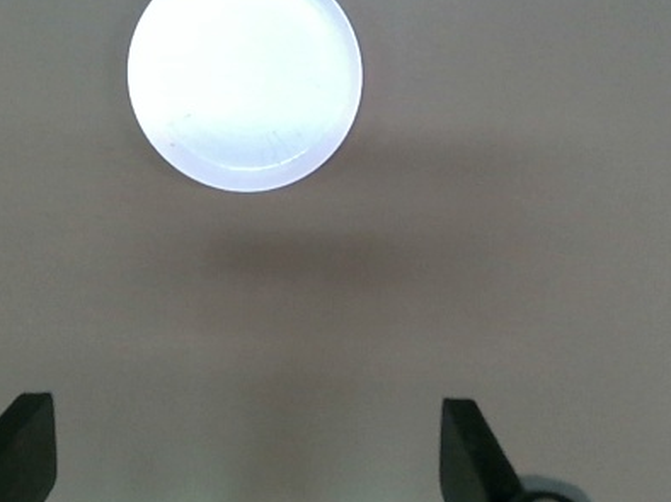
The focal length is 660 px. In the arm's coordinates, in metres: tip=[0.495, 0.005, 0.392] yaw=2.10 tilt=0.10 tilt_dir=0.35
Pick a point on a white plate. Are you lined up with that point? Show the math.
White plate: pixel (246, 57)
Spot straight below the gripper: (287, 146)
Error right in the picture ≈ -0.032 m
Error up in the picture ≈ 0.072 m
Picture right, in the arm's axes = (cos(yaw), sin(yaw)) = (cos(2.10), sin(2.10)) = (-0.505, 0.863)
Picture up, in the arm's axes = (-sin(yaw), cos(yaw)) = (-0.863, -0.505)
Move = error right * picture right + error up * picture up = -0.032 * (-0.505, 0.863) + 0.072 * (-0.863, -0.505) = (-0.046, -0.064) m
Target = tip + move = (0.495, 0.005) + (-0.046, -0.064) = (0.449, -0.059) m
Length of the move = sqrt((-0.046)^2 + (-0.064)^2) = 0.079 m
Lined up (within 0.02 m)? 0.079 >= 0.02, so no
